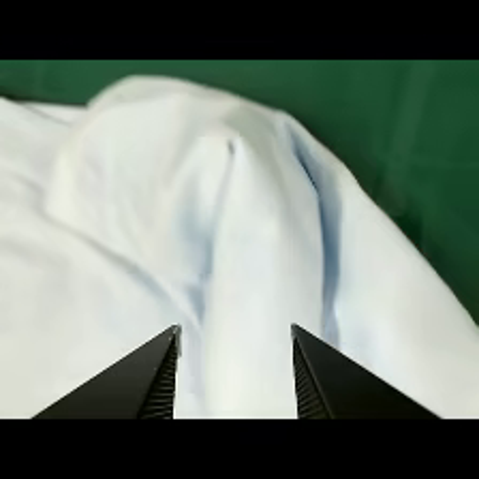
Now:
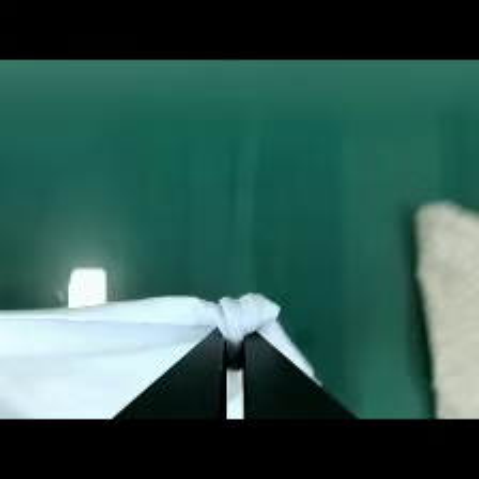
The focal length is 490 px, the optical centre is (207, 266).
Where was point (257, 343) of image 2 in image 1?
on the gripper
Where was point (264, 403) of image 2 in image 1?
on the gripper
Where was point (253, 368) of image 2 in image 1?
on the gripper
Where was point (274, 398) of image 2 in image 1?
on the gripper
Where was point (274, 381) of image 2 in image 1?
on the gripper
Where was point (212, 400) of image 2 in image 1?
on the gripper
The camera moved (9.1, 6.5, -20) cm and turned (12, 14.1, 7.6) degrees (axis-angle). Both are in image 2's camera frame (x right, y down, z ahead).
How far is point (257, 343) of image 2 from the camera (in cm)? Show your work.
In image 1: it moves with the camera, so can't triangulate
Depth by eye ≈ 14.9 cm
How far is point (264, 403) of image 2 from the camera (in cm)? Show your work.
In image 1: it moves with the camera, so can't triangulate
Depth by eye ≈ 11.4 cm
